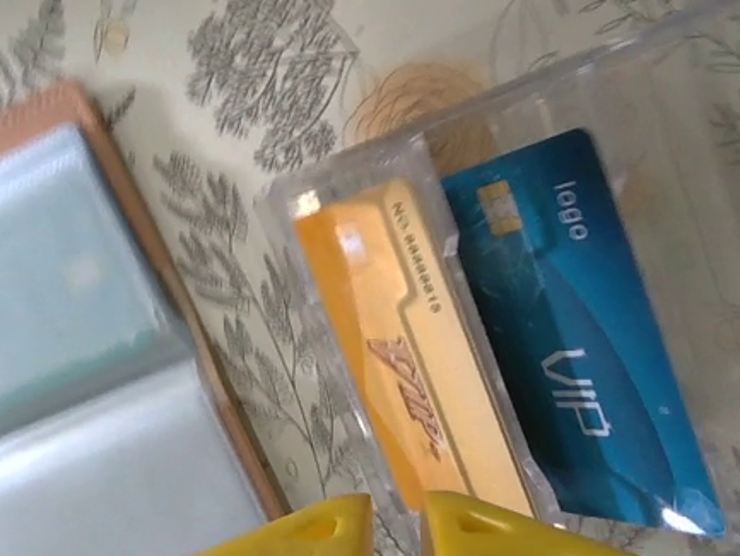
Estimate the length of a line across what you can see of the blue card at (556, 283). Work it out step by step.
Actual size ≈ 8.5 cm
Opposite edges: (511, 153), (639, 524)
Size in the image = sqrt((639 - 511)^2 + (524 - 153)^2) = 392 px
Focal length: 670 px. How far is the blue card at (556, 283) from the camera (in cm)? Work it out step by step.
Distance from the camera = focal length * actual size / size in the image = 670 * 8.5 / 392 = 14.5 cm
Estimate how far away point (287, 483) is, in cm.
20.1
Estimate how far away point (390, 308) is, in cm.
15.5
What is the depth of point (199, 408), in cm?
19.0
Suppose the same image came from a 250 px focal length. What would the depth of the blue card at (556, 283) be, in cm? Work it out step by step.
Distance from the camera = focal length * actual size / size in the image = 250 * 8.5 / 392 = 5.4 cm
